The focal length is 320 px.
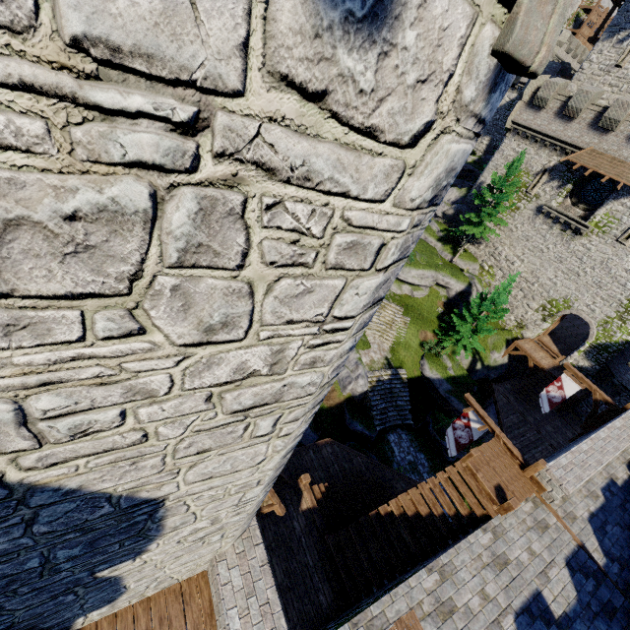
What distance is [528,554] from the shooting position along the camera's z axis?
9.41 meters

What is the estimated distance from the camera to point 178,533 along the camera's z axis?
429cm

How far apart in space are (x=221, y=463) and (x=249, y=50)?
341cm

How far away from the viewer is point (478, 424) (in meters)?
13.3

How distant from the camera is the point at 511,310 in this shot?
30.3 metres

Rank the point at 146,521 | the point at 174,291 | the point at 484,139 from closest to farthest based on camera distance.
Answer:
the point at 174,291, the point at 146,521, the point at 484,139

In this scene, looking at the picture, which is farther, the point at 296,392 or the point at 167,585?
the point at 167,585

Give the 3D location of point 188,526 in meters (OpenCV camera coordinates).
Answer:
(-1.71, 2.86, 4.27)

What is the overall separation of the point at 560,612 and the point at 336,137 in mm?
13037

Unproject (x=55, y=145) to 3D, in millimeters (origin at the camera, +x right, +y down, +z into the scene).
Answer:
(-847, -554, 1028)

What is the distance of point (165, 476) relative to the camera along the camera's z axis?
9.79ft

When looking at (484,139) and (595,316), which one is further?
(484,139)

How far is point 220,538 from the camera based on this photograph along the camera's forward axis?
546cm

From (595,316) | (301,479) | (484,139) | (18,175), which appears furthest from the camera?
(484,139)

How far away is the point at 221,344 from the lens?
2.03 metres

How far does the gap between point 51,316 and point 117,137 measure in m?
0.87

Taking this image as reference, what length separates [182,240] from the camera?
144cm

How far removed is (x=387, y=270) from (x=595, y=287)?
31920 millimetres

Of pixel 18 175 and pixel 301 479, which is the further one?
pixel 301 479

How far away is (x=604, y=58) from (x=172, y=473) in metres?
44.3

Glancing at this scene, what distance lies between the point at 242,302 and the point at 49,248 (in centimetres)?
90

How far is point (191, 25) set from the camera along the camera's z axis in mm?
971

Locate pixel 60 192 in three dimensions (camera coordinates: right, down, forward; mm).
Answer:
(-906, -436, 1121)
